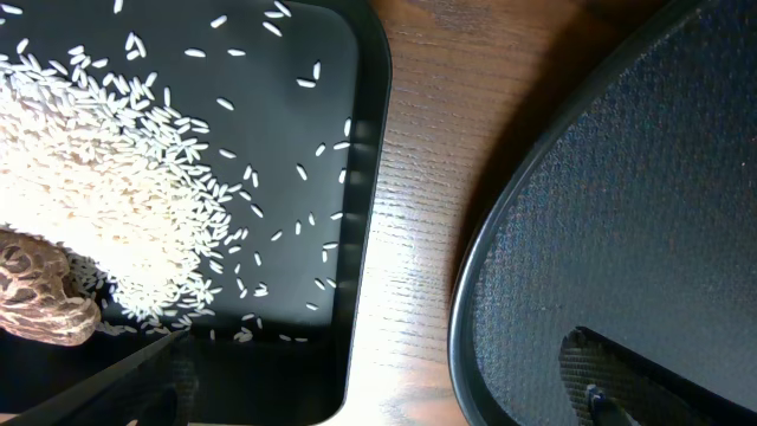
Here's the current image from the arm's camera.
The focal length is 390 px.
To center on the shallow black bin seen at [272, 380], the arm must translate left.
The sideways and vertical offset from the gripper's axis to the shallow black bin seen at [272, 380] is 54 mm to the left and 88 mm down.
